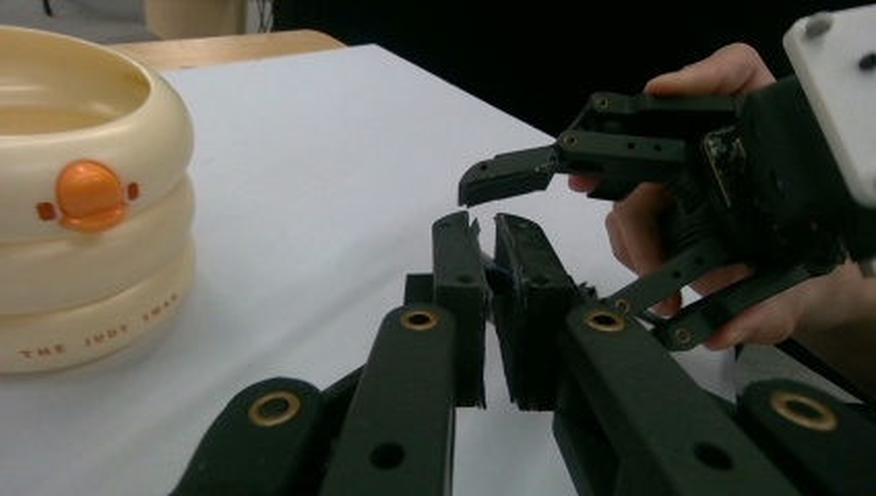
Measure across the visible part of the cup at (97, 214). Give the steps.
Real span ≈ 12.3 cm
Edges: (97, 44), (97, 358)
Span in the image = 358 − 44 = 314 px
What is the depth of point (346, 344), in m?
0.228
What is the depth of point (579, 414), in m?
0.079
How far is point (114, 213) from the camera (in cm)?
14.0
